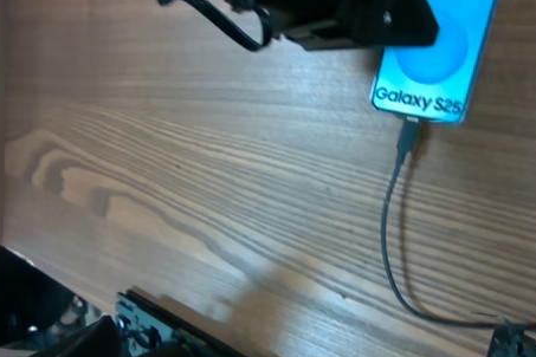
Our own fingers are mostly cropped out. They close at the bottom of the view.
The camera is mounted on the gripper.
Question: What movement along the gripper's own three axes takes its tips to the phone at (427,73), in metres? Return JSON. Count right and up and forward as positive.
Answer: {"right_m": 0.091, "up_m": 0.039, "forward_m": 0.229}

